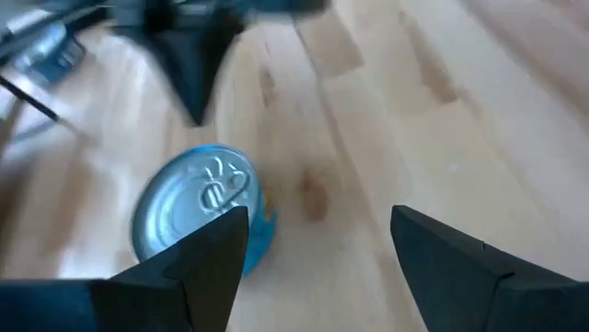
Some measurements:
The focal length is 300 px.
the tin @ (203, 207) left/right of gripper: left
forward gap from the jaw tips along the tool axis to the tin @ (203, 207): 5.7 cm
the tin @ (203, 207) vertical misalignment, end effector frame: down: 2.4 cm
